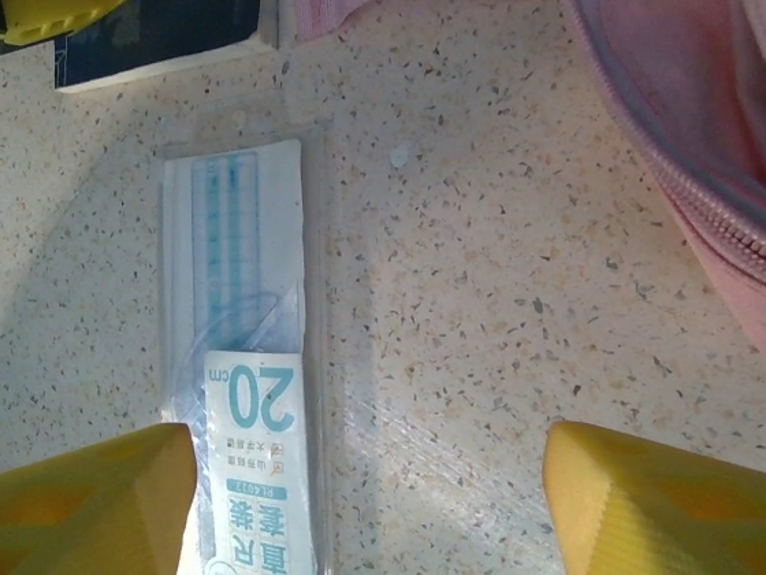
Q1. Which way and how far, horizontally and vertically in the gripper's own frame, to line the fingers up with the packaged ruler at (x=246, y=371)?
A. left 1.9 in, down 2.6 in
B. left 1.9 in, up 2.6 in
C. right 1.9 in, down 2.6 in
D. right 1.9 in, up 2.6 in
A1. A.

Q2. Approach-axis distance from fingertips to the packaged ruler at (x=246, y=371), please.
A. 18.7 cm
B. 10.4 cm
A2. B.

